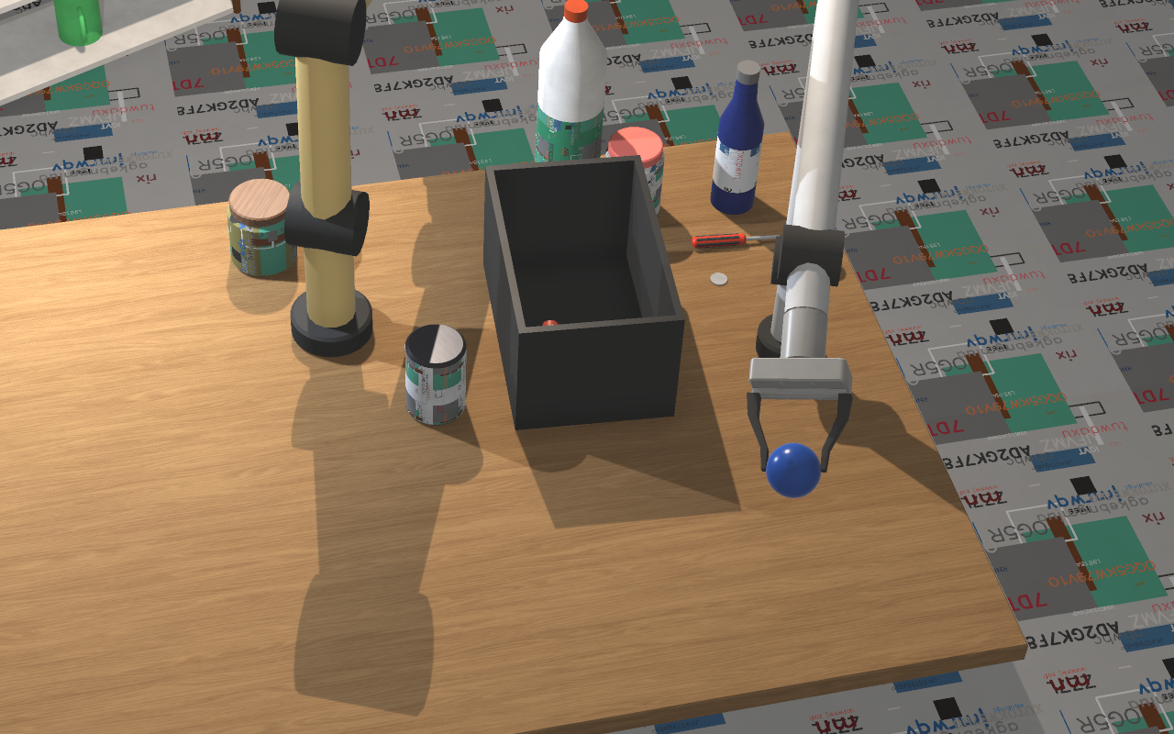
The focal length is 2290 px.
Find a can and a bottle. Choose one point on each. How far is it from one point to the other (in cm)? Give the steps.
Can: pixel (436, 374), depth ~ 275.2 cm
Bottle: pixel (570, 89), depth ~ 295.4 cm
Offset in the image plane ~ 40.1 cm
Depth offset = 295.4 - 275.2 = 20.2 cm
Distance = sqrt(offset in the image plane**2 + depth offset**2) = sqrt(40.1**2 + 20.2**2) = 44.9 cm
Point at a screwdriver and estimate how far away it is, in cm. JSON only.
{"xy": [725, 239], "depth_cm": 306.1}
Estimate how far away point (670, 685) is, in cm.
256.7
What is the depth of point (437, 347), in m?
2.762
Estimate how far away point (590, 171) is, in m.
2.926
